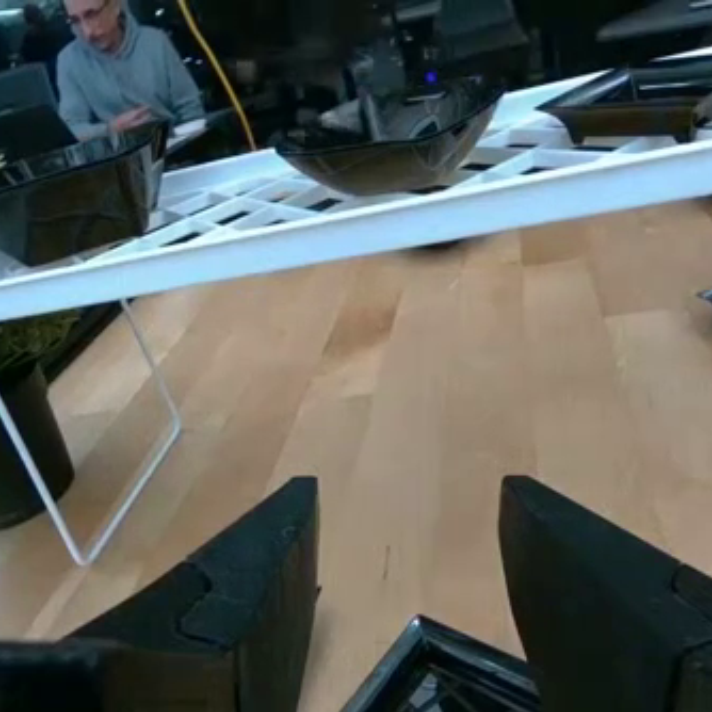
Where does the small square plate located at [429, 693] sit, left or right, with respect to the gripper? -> Right
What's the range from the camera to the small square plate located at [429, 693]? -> 23.3 cm
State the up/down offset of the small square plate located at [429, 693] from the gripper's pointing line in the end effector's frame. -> 12.1 cm down
